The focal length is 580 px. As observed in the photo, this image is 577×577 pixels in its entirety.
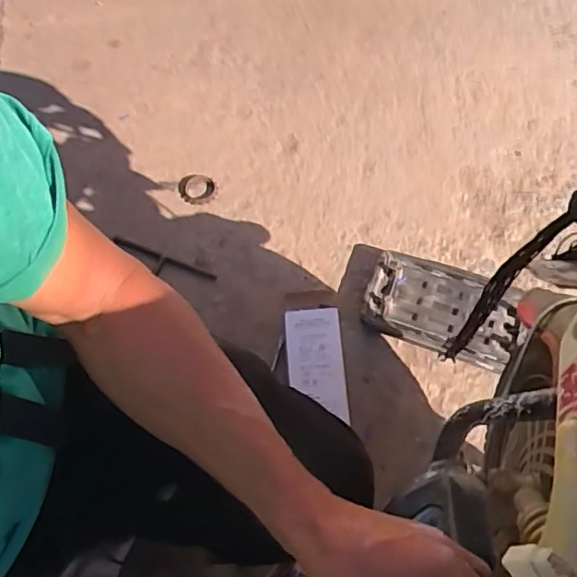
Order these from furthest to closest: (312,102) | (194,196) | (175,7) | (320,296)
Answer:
1. (175,7)
2. (312,102)
3. (194,196)
4. (320,296)

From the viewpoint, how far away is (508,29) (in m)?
1.279

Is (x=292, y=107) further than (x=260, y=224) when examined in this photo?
Yes

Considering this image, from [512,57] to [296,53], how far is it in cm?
45.6

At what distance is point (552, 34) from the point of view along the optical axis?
126.3 cm

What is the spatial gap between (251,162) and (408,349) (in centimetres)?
46.2

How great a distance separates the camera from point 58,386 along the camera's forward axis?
1.702ft

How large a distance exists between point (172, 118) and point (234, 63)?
7.24 inches

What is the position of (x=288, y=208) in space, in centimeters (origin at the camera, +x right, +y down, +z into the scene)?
(-0.1, -14.3, 104.5)

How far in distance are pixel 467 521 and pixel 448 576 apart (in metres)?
0.148

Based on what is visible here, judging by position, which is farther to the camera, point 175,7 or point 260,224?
point 175,7

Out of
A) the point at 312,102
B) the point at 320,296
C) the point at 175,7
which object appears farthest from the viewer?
the point at 175,7

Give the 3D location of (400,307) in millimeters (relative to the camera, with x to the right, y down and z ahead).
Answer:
(178, 30, 925)

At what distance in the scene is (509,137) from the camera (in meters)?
1.120

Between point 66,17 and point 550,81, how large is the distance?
1041mm

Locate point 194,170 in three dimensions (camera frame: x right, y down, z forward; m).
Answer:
(-0.177, -0.220, 1.091)

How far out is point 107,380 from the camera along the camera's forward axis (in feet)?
1.412

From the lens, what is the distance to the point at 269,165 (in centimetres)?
109.9

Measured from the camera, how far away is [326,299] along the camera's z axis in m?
0.954

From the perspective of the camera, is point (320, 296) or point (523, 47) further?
point (523, 47)

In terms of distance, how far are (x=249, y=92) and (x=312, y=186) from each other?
0.266 metres

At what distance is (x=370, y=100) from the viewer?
3.772 ft

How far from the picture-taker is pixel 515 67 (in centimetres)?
120.6
